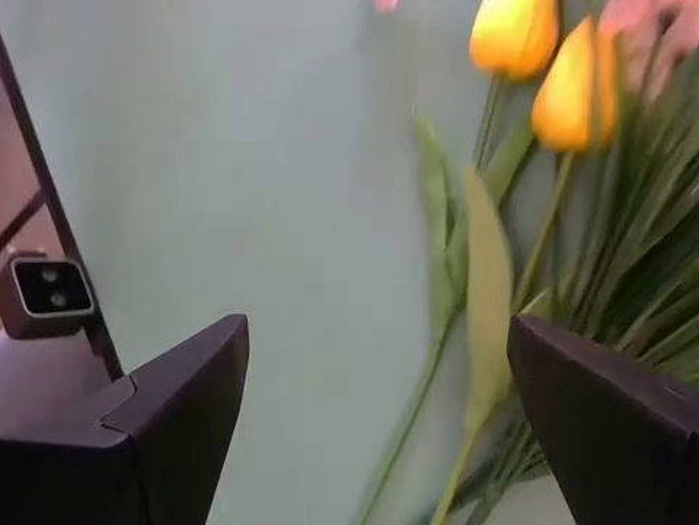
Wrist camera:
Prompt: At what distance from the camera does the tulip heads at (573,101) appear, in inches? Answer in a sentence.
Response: From the lens, the tulip heads at (573,101) is about 6.6 inches away.

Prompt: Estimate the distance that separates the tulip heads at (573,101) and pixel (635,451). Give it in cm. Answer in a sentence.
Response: From the tulip heads at (573,101) to pixel (635,451) it is 13.6 centimeters.

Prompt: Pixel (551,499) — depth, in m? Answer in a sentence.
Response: The camera sees pixel (551,499) at a depth of 0.190 meters.

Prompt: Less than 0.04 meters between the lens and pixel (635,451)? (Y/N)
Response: N

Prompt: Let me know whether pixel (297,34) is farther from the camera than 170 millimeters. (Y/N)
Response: Y

